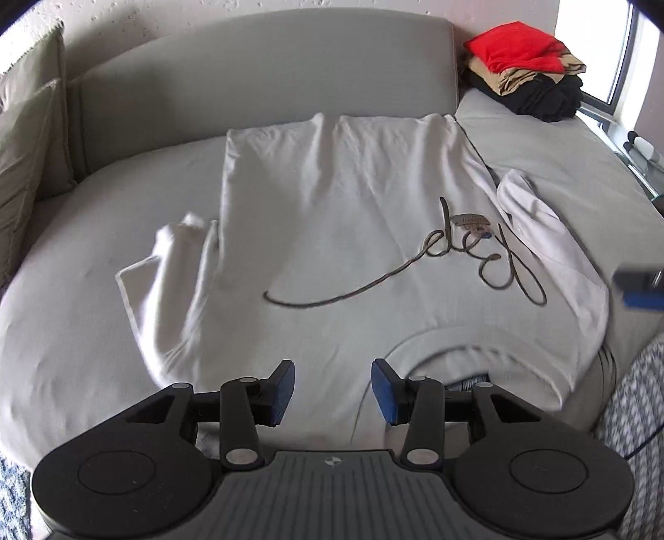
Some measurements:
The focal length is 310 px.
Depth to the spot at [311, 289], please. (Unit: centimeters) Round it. 21 cm
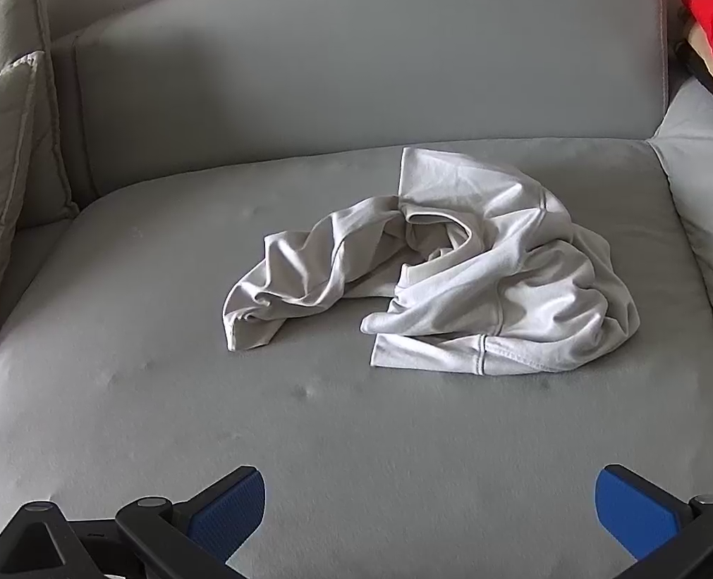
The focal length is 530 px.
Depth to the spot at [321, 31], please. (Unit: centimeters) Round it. 63 cm
